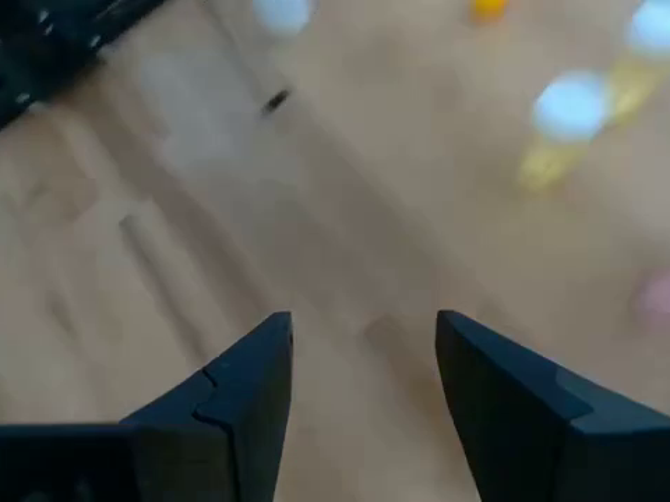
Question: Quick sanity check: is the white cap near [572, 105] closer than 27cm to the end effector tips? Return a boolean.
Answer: true

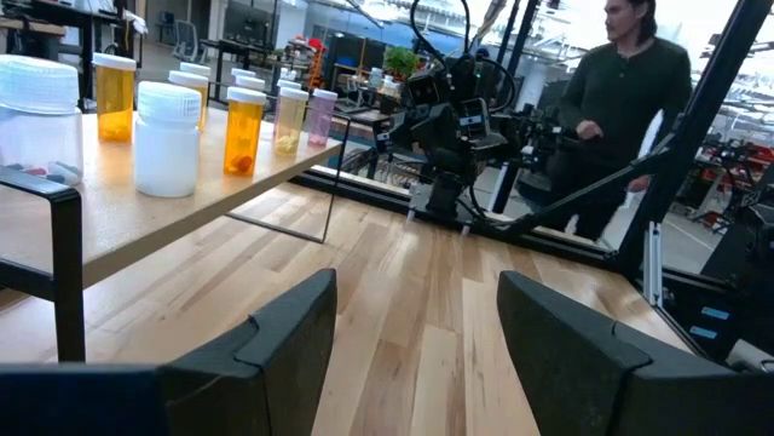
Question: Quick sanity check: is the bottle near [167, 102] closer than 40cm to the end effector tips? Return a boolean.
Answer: true

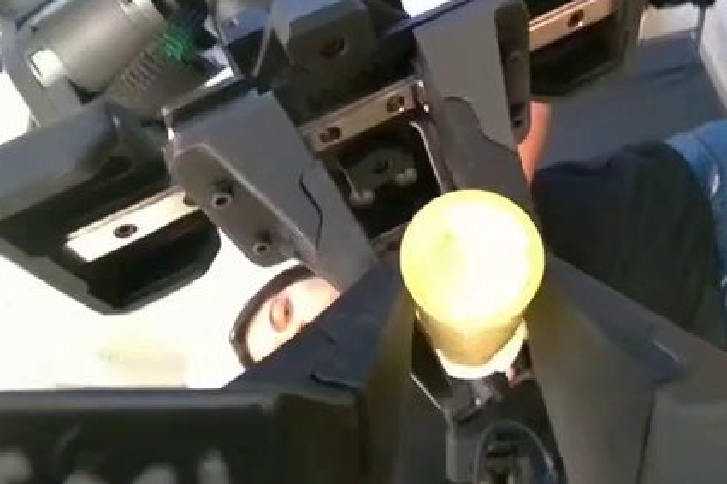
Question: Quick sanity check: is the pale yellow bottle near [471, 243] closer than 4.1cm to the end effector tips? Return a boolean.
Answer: true

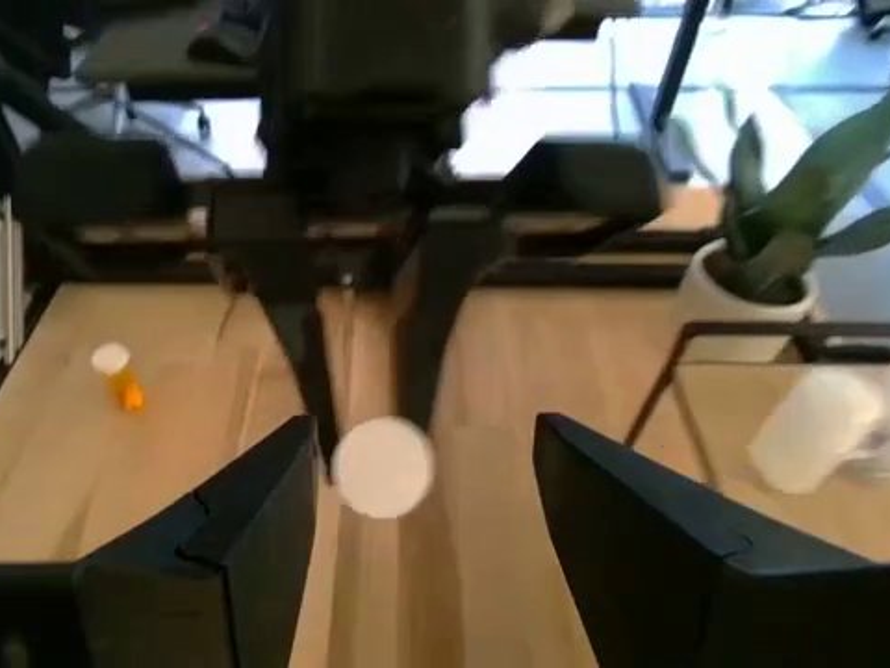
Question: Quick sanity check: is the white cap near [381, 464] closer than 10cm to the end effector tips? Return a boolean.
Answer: true

